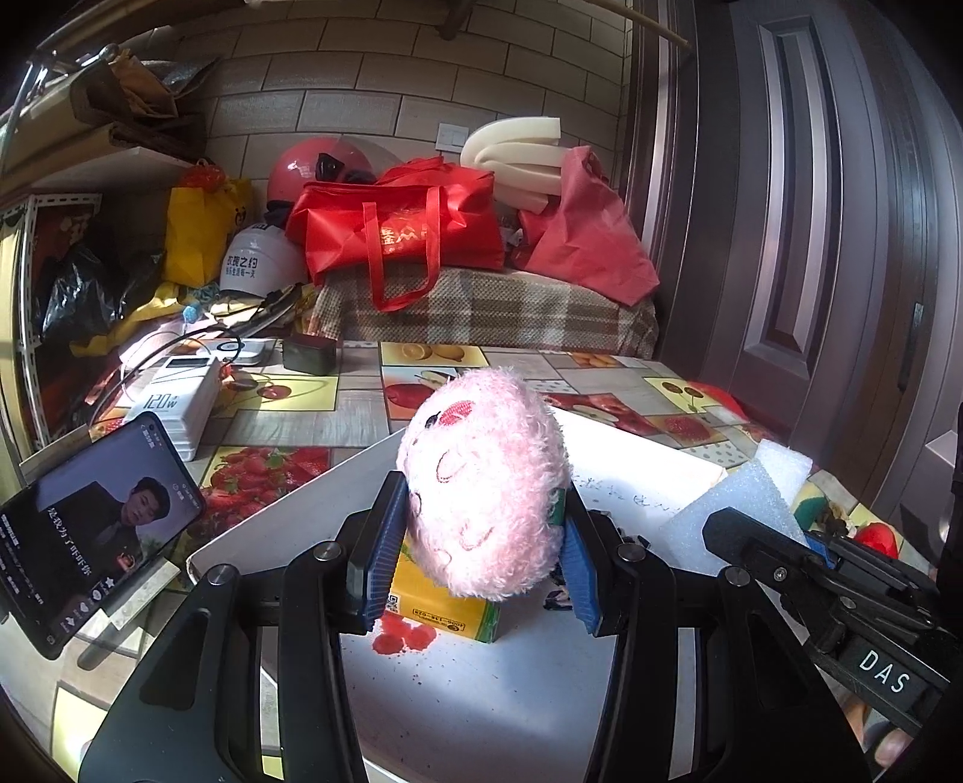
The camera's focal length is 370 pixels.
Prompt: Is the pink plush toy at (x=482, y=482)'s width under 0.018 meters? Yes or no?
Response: no

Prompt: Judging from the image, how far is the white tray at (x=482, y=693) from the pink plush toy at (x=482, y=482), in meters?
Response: They're about 0.117 meters apart.

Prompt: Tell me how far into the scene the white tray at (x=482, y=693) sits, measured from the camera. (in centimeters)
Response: Maybe 12.6 centimeters.

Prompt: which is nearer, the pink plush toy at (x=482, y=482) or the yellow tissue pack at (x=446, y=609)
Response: The pink plush toy is nearer.

